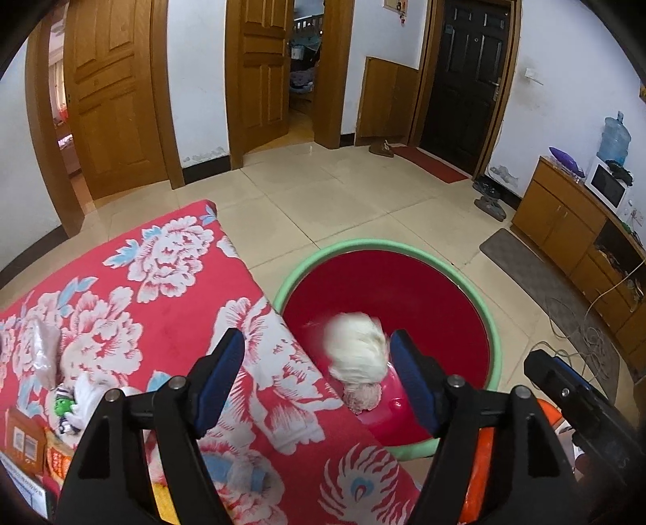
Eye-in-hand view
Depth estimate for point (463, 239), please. Its depth is about 123.3 centimetres.
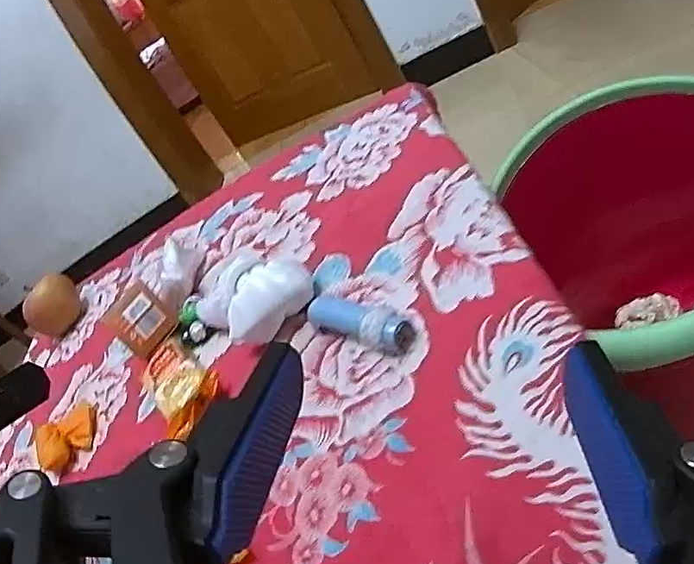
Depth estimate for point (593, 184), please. Its depth is about 40.1 centimetres.
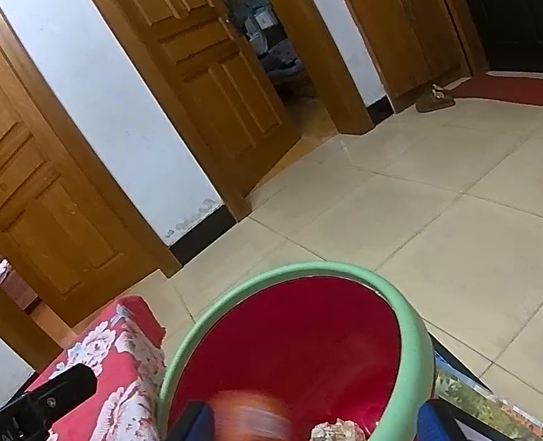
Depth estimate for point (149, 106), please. Its depth is about 169.5 centimetres.
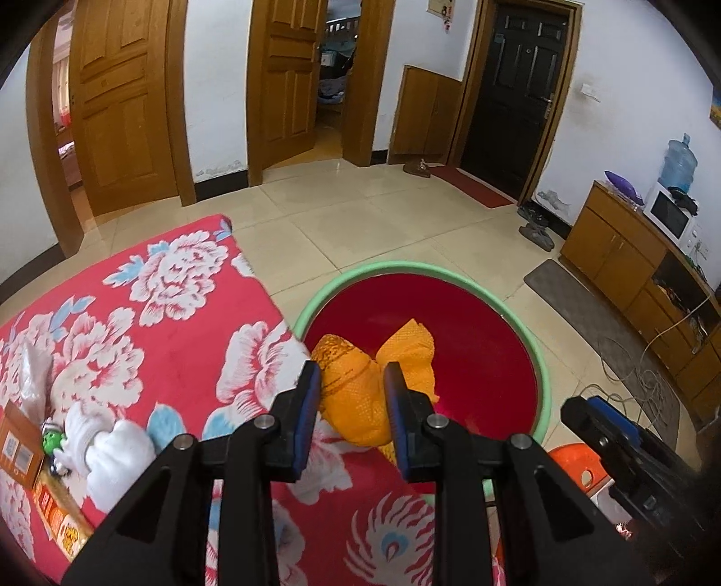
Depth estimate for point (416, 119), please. Its depth is about 193.0 centimetres.
